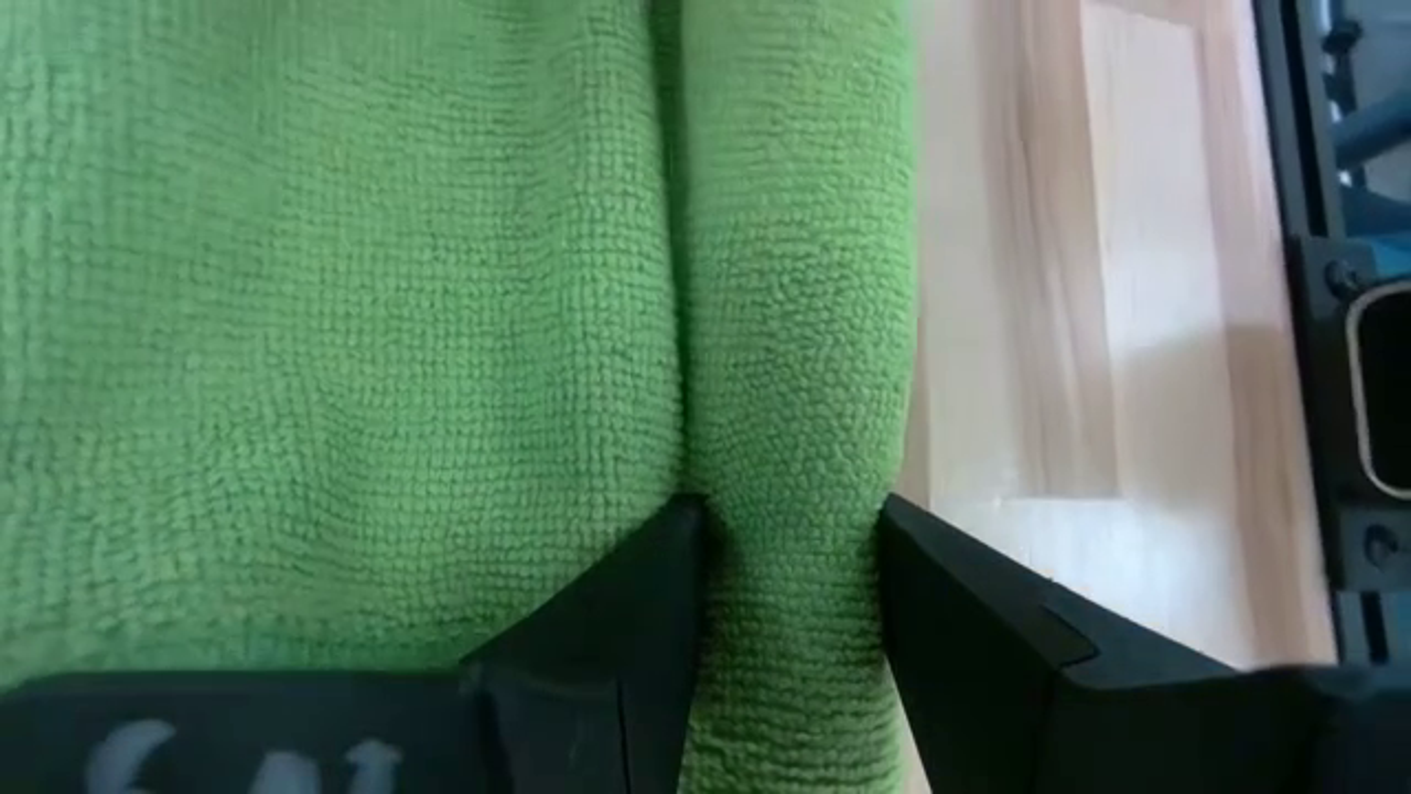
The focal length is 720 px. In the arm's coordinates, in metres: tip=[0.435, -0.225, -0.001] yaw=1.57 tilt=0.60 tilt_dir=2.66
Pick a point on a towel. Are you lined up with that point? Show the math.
Towel: at (796, 497)
Going straight down, the gripper lands at: (777, 529)
Error right in the picture ≈ -0.001 m
Error up in the picture ≈ 0.004 m
Picture right, in the arm's axes = (cos(yaw), sin(yaw)) = (cos(1.57), sin(1.57)) = (0.001, 1.000)
Picture up, in the arm's axes = (-sin(yaw), cos(yaw)) = (-1.000, 0.001)
Move = error right * picture right + error up * picture up = -0.001 * (0.001, 1.000) + 0.004 * (-1.000, 0.001) = (-0.004, -0.001) m
Goal = tip + move = (0.435, -0.225) + (-0.004, -0.001) = (0.431, -0.226) m
Length of the move = sqrt((-0.004)^2 + (-0.001)^2) = 0.004 m
Lined up (within 0.02 m)? 0.004 < 0.02, so yes
